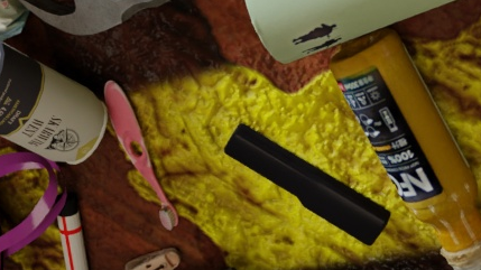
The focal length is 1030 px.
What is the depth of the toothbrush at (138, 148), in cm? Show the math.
Opposite edges: (107, 81), (170, 230)
Physical size across the line of sight ≈ 13.2 cm
Size in pixels = sqrt((170 - 107)^2 + (230 - 81)^2) = 162 px
Depth = focal length * physical size / size in pixels = 1030 * 13.2 / 162 = 83.9 cm
